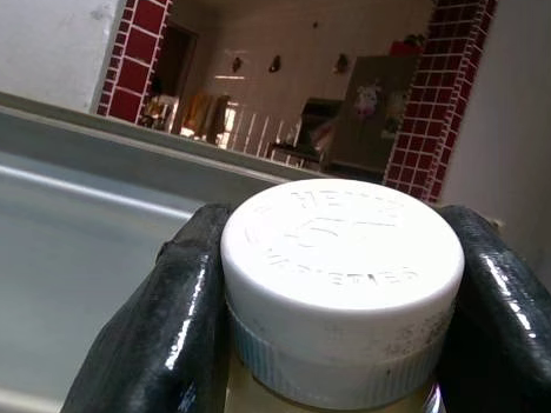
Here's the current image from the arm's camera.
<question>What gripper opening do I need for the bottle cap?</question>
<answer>approx. 1.3 in</answer>
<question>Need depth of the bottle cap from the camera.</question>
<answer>approx. 2.6 in</answer>
